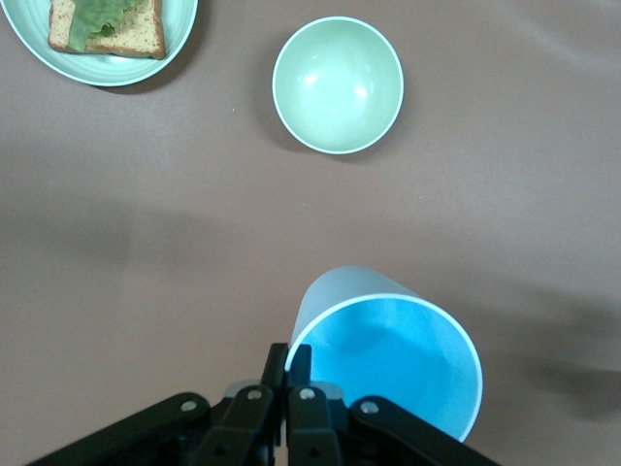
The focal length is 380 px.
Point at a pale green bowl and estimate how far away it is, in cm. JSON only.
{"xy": [337, 83], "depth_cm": 42.7}
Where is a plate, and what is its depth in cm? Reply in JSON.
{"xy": [95, 70], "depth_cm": 41.0}
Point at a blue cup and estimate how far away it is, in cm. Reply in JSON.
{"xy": [382, 342], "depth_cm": 22.2}
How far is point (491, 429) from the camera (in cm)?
53.0
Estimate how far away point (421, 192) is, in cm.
46.5
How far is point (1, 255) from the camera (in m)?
0.45
